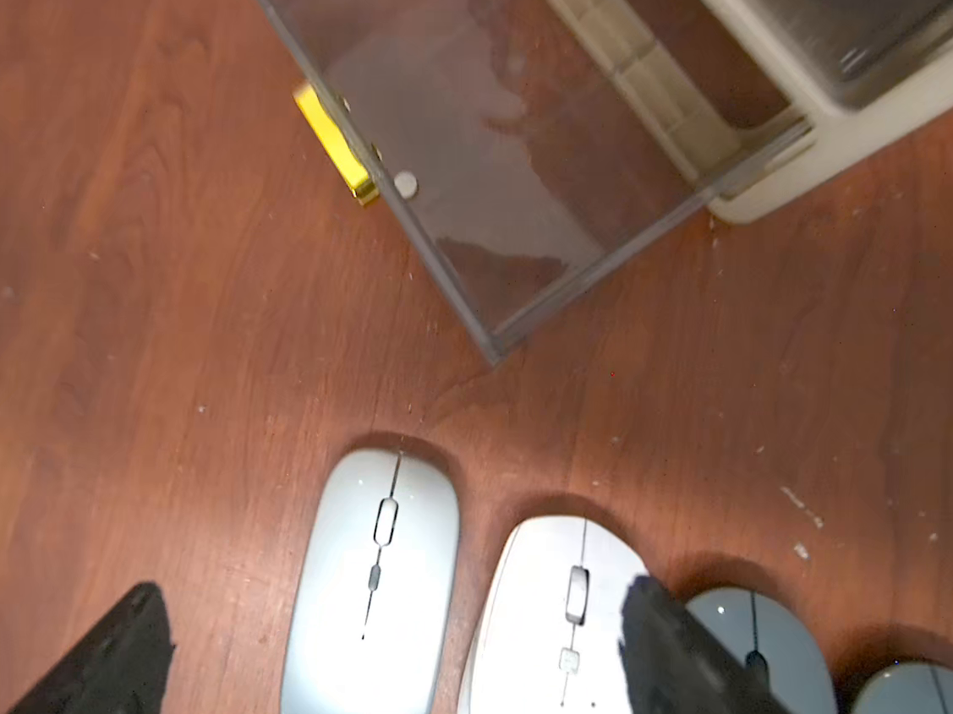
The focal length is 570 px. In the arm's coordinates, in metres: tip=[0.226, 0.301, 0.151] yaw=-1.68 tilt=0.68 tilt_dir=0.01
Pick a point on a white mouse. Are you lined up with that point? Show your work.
White mouse: pixel (555, 645)
Where the gripper would land if lowered straight down: (441, 509)
Gap right in the picture ≈ 0.041 m
Gap up in the picture ≈ -0.042 m
Picture right, in the arm's axes = (cos(yaw), sin(yaw)) = (cos(-1.68), sin(-1.68)) = (-0.109, -0.994)
Picture up, in the arm's axes = (-sin(yaw), cos(yaw)) = (0.994, -0.109)
Move = gap right * picture right + gap up * picture up = 0.041 * (-0.109, -0.994) + (-0.042) * (0.994, -0.109) = (-0.046, -0.036) m
Goal = tip + move = (0.226, 0.301) + (-0.046, -0.036) = (0.180, 0.265) m
Distance to move = sqrt((-0.046)^2 + (-0.036)^2) = 0.058 m
Lined up (within 0.02 m)? 0.058 >= 0.02, so no
